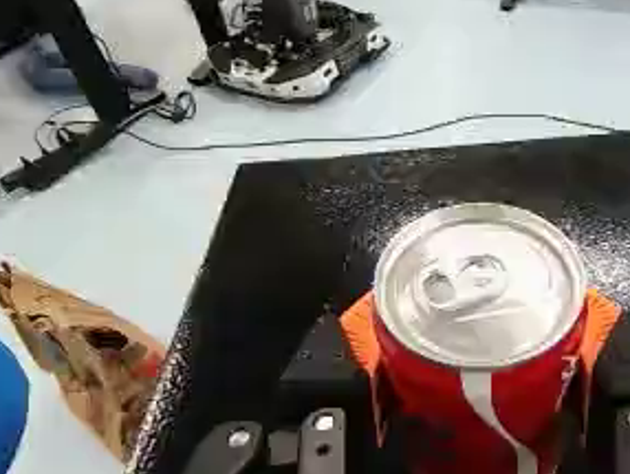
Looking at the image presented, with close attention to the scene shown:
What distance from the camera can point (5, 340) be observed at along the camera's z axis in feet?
4.90

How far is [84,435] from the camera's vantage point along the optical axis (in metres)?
1.25

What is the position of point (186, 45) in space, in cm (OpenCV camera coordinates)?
(-57.0, -89.4, 267.4)

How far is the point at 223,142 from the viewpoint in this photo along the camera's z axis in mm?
1980

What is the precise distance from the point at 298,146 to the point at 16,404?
1.36 meters

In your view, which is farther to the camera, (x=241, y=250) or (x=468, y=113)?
(x=468, y=113)

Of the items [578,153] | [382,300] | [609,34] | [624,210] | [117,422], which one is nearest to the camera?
[382,300]

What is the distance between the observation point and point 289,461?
13.2 cm

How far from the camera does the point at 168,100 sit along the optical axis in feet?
7.39

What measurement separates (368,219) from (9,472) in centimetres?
116.6

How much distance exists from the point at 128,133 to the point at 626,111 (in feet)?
5.88

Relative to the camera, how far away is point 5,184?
1942 millimetres

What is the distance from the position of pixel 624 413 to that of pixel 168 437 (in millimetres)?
196

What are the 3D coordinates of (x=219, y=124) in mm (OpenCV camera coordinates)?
(-325, -409, 2064)

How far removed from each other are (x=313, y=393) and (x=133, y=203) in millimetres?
1753

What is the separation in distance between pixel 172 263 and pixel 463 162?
131.3cm

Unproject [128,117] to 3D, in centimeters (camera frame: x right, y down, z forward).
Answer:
(-63.1, -43.1, 213.0)

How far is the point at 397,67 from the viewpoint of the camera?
2172 millimetres

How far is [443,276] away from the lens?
14.3cm

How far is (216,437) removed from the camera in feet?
0.45

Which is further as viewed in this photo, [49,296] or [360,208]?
[49,296]

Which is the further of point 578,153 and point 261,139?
point 261,139

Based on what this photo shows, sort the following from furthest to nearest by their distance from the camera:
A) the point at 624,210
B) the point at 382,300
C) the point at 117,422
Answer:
the point at 117,422, the point at 624,210, the point at 382,300
